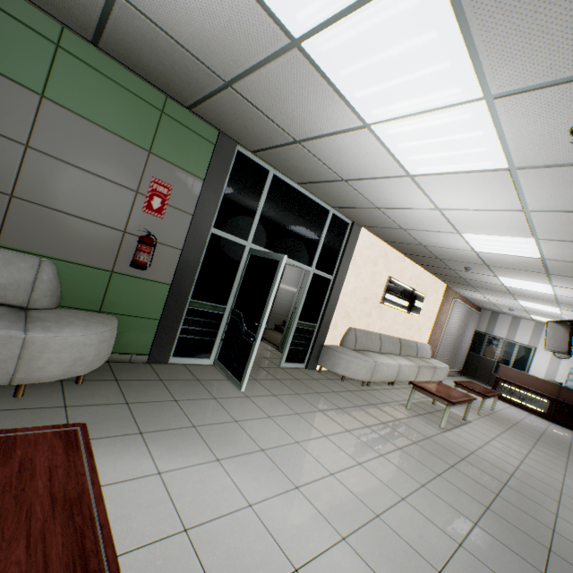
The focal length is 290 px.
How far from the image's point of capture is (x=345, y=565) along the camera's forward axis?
185 cm

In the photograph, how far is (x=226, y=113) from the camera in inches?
131

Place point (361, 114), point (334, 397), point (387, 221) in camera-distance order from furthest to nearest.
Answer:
point (387, 221)
point (334, 397)
point (361, 114)

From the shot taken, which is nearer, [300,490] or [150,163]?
[300,490]

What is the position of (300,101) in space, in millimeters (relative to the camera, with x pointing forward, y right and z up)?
(2705, 131, 1746)

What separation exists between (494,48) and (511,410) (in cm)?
1053

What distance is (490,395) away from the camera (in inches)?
275

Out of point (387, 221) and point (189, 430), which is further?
point (387, 221)

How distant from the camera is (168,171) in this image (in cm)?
359

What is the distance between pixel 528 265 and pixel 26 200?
7.45 m

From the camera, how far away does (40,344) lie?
2.41 meters

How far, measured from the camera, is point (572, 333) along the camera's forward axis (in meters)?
7.05

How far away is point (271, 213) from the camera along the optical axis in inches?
188

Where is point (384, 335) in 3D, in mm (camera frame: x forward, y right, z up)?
(7758, 2655, -1321)

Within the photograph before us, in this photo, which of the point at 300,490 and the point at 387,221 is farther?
the point at 387,221

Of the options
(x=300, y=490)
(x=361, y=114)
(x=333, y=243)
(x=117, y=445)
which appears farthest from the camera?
(x=333, y=243)

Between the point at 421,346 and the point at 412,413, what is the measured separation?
4.51 m

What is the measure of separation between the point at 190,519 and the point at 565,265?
20.3 feet

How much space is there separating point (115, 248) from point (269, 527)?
10.5ft

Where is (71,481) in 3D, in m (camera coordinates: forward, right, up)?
(1.23, -0.92, -0.84)

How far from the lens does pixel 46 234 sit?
2971mm

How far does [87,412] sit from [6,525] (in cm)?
175

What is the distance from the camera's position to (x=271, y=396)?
13.6ft
